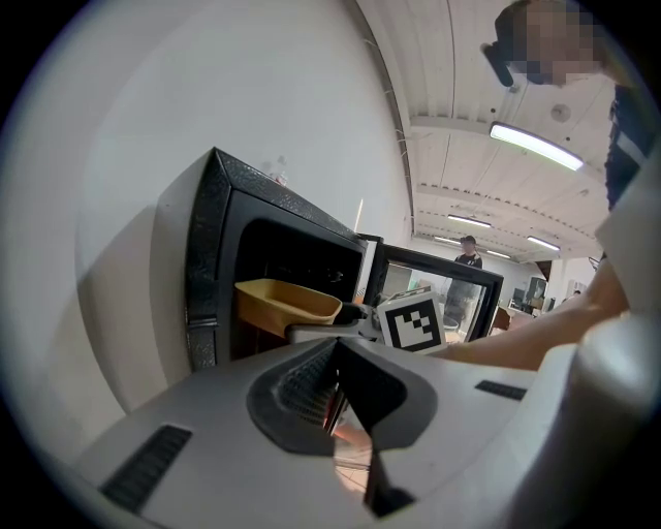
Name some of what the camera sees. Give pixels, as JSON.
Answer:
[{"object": "person", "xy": [467, 247]}]

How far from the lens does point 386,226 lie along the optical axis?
2104mm

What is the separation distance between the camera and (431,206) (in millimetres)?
3712

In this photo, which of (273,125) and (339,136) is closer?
(273,125)

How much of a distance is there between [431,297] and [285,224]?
0.163 meters

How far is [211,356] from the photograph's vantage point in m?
0.089

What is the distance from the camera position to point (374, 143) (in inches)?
44.39

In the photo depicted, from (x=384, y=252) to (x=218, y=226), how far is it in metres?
0.340

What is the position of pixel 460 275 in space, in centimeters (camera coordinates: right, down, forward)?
(32.7, 3.2, 33.6)

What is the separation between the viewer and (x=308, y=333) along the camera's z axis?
0.178m

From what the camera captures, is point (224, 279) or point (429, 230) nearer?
point (224, 279)

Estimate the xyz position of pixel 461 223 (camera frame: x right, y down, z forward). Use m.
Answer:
(3.678, -1.127, 3.674)

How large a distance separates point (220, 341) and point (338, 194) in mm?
895

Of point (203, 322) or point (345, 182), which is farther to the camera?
point (345, 182)

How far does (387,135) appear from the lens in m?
1.383

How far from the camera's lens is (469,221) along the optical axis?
3.114 meters

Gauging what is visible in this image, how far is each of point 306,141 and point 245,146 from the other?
0.285m

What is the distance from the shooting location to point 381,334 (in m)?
0.169
